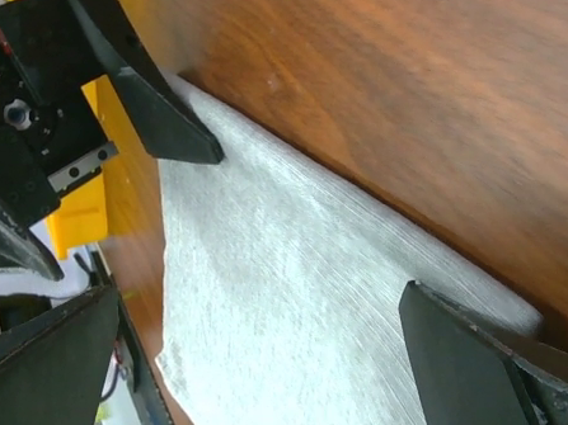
how much distance between gripper fingers and the cloth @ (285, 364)
No need to be exact.
The gap is 0.10 m.
